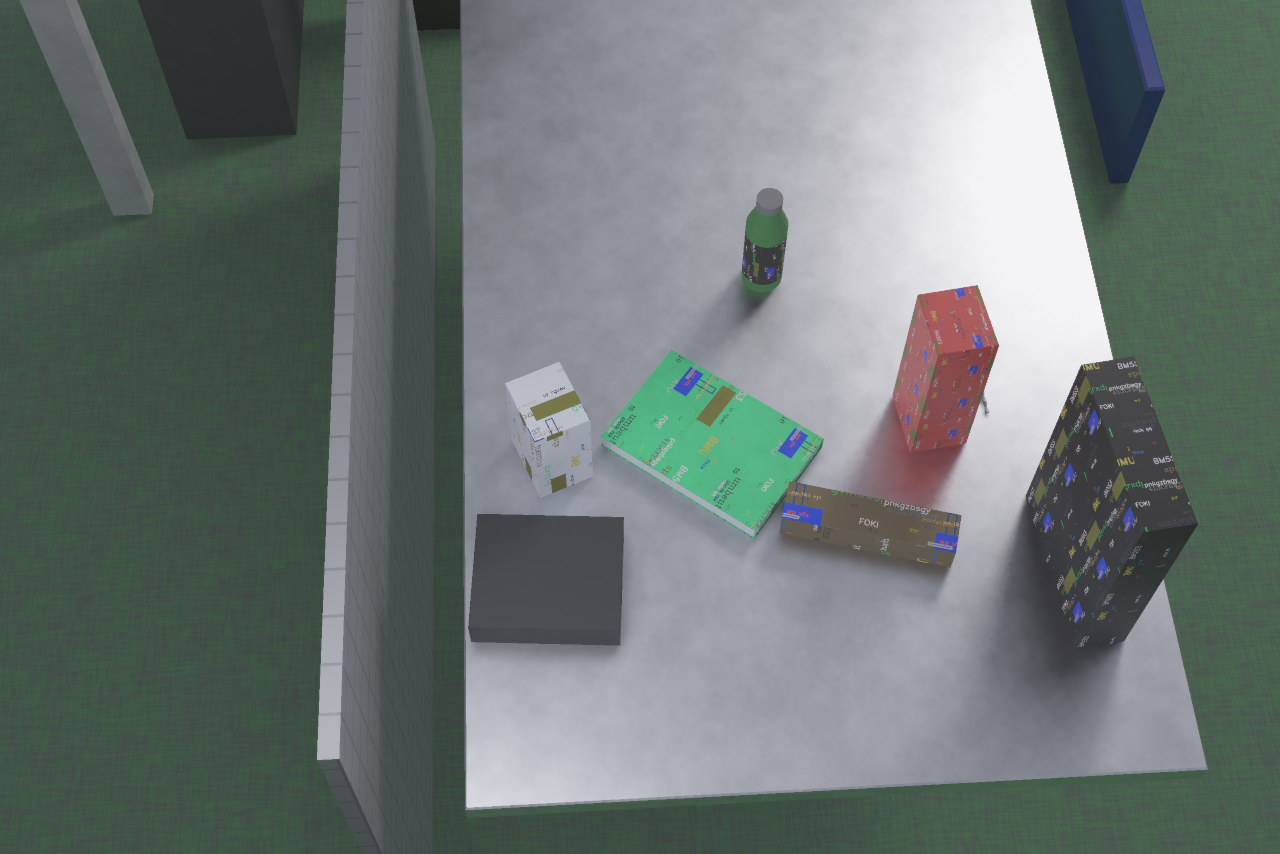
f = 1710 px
Need depth of pixel column 1140, row 359 from the camera. -> around 2.71 m
How far off is the box at pixel column 550, row 429 from whoever took this picture? -> around 1.80 m
please estimate depth for the book at pixel column 712, row 443 -> around 1.91 m
What's the range from the camera to pixel column 1056, row 449? -> around 1.77 m
Please give distance of pixel column 1140, row 359 from pixel column 335, row 624. -> around 1.57 m
Report the depth value at pixel column 1007, row 675. -> around 1.79 m
